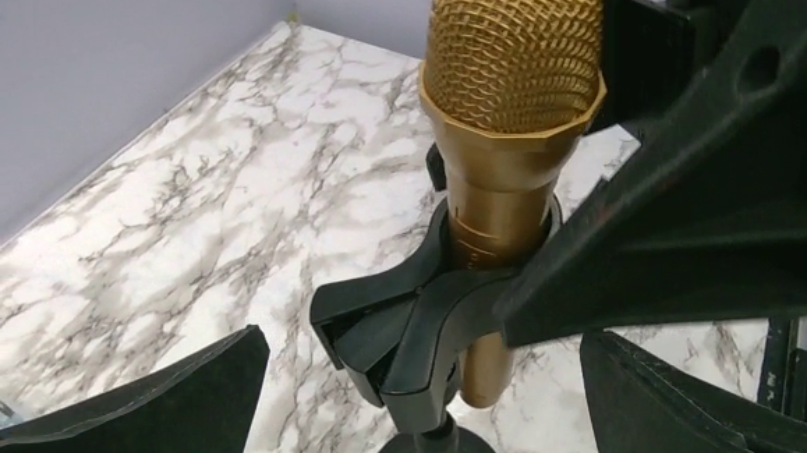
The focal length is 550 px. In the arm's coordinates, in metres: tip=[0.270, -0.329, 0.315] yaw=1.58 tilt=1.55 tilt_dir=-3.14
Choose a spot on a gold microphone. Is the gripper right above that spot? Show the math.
Gold microphone: pixel (512, 89)
Where the gripper would land: (427, 381)
Gap right in the image ≈ 0.020 m
Gap up in the image ≈ 0.036 m
Image right, in the arm's axes = (cos(yaw), sin(yaw)) = (cos(1.58), sin(1.58)) = (-0.009, 1.000)
Image up, in the arm's axes = (-sin(yaw), cos(yaw)) = (-1.000, -0.009)
Move = gap right × image right + gap up × image up = 0.020 × (-0.009, 1.000) + 0.036 × (-1.000, -0.009) = (-0.036, 0.020) m
Target = tip + move = (0.270, -0.329) + (-0.036, 0.020) = (0.234, -0.309) m
Distance to move = √((-0.036)² + 0.020²) = 0.041 m
Lined up (within 0.02 m)? 0.041 ≥ 0.02, so no
